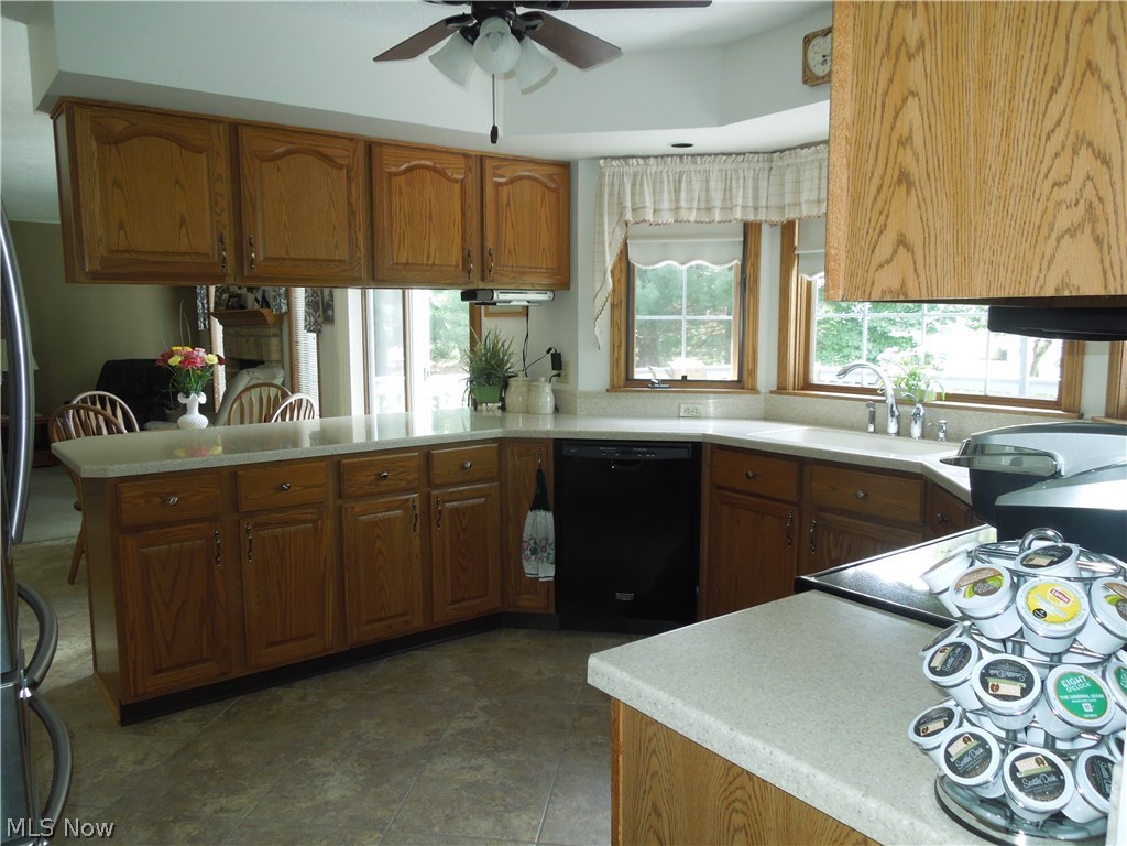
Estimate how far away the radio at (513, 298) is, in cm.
399.7
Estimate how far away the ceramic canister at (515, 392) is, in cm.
411.5
